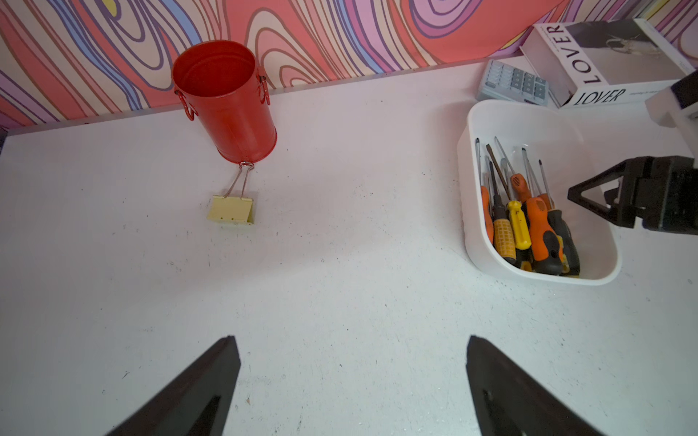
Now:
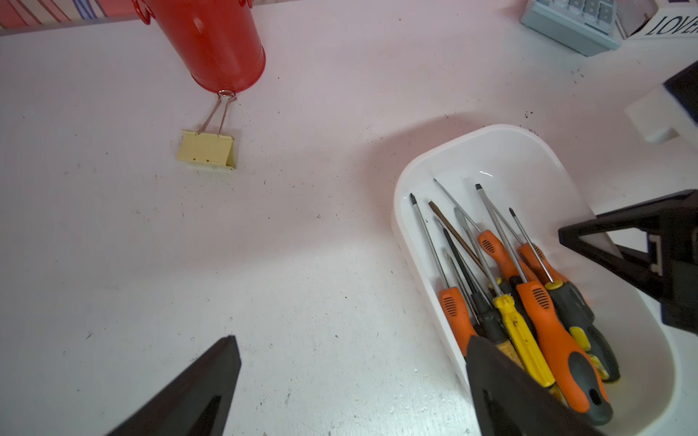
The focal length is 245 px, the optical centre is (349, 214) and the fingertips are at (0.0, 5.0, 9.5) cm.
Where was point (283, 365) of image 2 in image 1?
[295, 394]
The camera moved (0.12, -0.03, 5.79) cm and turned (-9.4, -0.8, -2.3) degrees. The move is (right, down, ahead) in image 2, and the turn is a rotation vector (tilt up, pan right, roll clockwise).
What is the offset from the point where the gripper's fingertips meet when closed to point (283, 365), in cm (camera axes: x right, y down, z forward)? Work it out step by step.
Same point in image 1: (295, 394)
Lens distortion: small, but non-square pixels can throw off triangulation
Depth by eye ≈ 22.7 cm
Right of the camera ≈ -6.1 cm
Down from the camera ≈ 13.2 cm
Offset = (right, down, depth) − fingertips = (-6.1, 13.2, 22.7) − (0.0, 5.0, 9.5) = (-6.1, 8.2, 13.2) cm
Is that point where the fingertips would close? no
